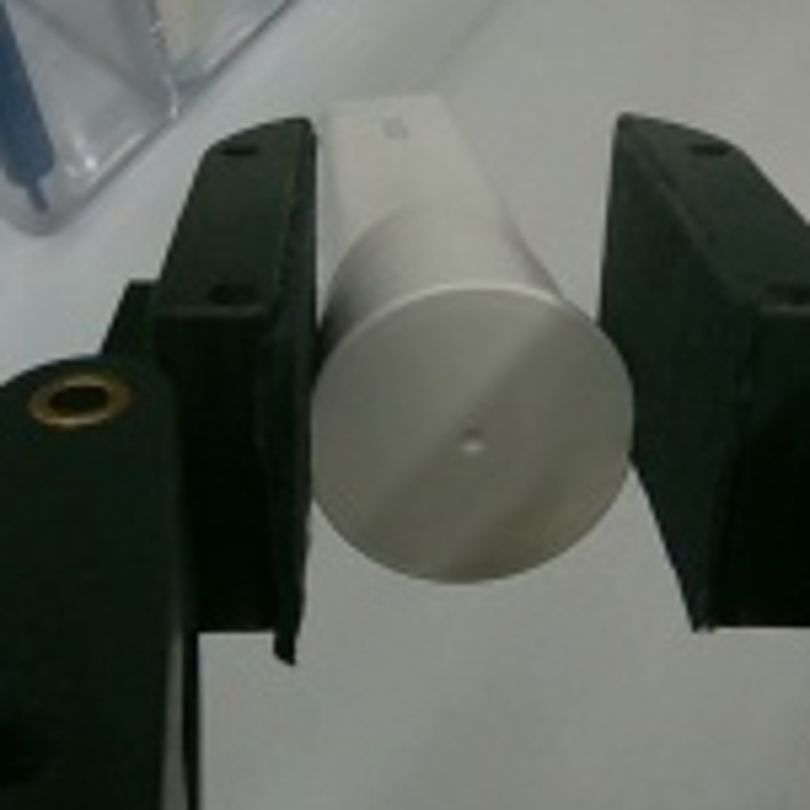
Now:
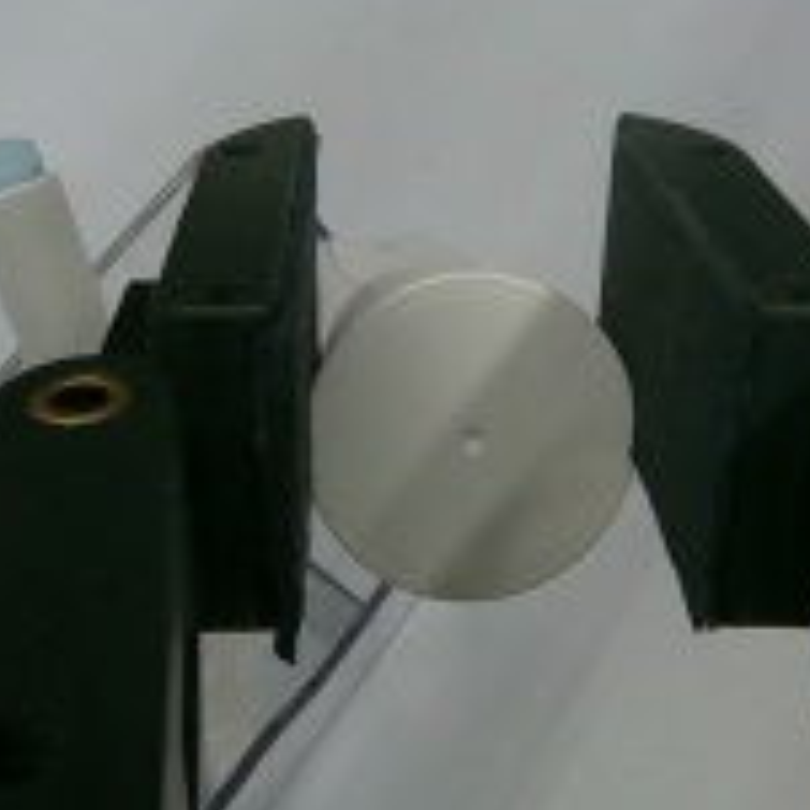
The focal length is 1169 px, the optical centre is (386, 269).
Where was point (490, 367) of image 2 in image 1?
moved
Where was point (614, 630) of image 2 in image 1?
out of view
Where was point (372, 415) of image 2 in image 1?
moved
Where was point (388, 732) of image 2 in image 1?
[310, 50]
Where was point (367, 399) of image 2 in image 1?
moved
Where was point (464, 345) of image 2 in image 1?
moved
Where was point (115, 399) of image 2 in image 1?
on the gripper
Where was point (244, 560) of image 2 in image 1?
on the gripper
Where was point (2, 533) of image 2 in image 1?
on the gripper
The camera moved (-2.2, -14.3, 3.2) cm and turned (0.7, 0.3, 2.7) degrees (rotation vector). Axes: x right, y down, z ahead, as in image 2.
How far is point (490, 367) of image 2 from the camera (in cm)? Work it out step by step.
Same point in image 1: it moved, so can't triangulate
Depth: about 8.9 cm
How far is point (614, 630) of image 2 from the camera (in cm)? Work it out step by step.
Same point in image 1: out of view, so can't triangulate
Depth: about 24.9 cm
